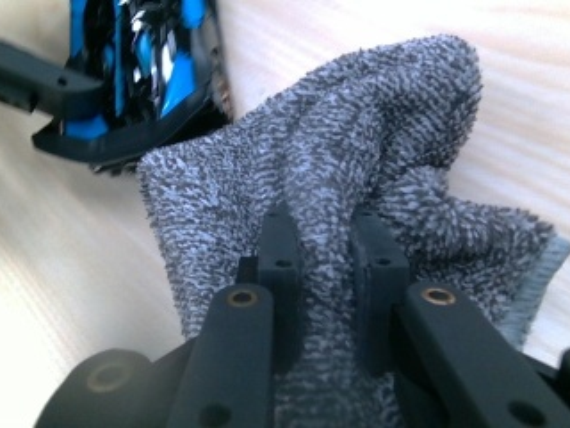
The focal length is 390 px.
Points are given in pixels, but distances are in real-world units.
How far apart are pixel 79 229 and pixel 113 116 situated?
0.167 ft

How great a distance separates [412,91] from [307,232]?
0.04 m

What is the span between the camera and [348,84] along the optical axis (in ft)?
0.33

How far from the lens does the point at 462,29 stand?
0.16 metres

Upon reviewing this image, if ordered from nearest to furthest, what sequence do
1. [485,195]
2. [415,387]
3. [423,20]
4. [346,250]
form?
[415,387] → [346,250] → [485,195] → [423,20]

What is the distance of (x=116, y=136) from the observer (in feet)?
0.43

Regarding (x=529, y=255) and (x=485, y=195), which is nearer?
(x=529, y=255)

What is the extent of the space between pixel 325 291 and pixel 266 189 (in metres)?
0.04

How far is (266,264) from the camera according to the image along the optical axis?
0.243ft

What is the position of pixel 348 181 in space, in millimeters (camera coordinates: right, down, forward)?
(15, -8, 92)

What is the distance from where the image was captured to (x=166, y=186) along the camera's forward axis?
0.390ft

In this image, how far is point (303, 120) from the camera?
103 millimetres

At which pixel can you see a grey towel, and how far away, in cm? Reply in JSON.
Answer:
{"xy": [351, 170], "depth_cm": 9.2}

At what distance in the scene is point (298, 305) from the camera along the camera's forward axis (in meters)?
0.07

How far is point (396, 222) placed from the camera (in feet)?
0.31

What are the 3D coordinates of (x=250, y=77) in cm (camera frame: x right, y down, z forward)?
(-1.5, -6.0, 16.9)

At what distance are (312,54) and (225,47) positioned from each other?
4.2cm

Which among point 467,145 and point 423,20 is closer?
point 467,145
